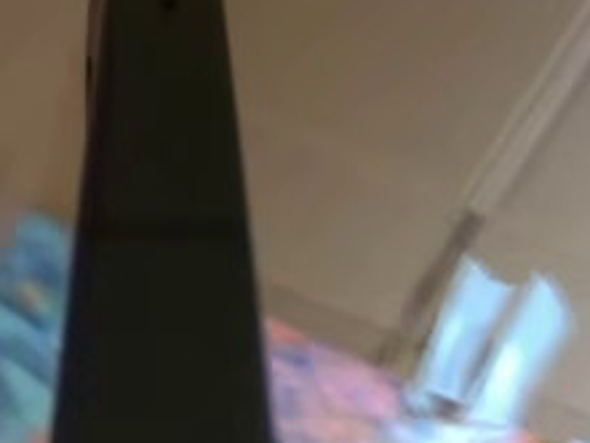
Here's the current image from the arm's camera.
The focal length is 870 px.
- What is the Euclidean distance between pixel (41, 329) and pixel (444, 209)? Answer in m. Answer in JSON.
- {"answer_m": 0.519}
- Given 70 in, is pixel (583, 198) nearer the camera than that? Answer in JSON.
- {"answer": true}
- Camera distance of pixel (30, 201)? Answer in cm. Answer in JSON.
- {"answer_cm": 91.7}
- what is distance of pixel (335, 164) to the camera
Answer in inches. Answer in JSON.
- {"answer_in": 35.9}
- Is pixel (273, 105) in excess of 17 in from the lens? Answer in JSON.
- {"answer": true}
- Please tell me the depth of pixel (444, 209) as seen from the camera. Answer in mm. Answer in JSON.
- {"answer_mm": 927}
